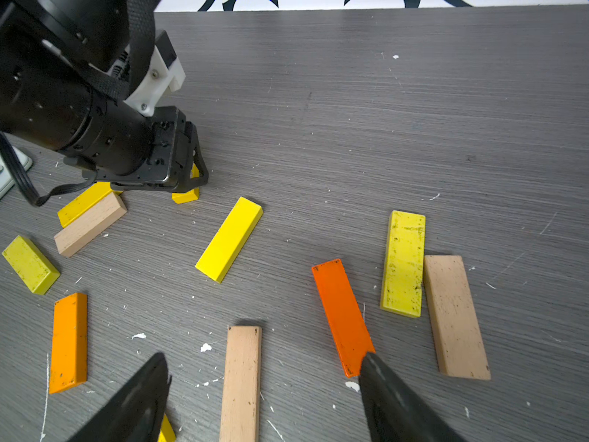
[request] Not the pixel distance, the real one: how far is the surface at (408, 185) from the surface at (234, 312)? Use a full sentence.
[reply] The distance of the surface at (408, 185) from the surface at (234, 312) is about 22 cm.
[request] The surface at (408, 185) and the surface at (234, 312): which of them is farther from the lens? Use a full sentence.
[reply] Comparing the surface at (234, 312) and the surface at (408, 185), the more distant object is the surface at (408, 185).
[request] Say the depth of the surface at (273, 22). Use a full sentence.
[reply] Along the camera's viewing axis, the surface at (273, 22) is 44 cm out.
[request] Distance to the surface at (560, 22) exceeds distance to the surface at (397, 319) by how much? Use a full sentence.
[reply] Relative to the surface at (397, 319), the surface at (560, 22) is further back by 12 cm.
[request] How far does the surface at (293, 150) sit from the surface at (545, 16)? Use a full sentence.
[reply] A string stretched from the surface at (545, 16) to the surface at (293, 150) would measure 37 cm.
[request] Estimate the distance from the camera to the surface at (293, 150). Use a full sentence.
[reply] The distance between the lens and the surface at (293, 150) is 32 cm.
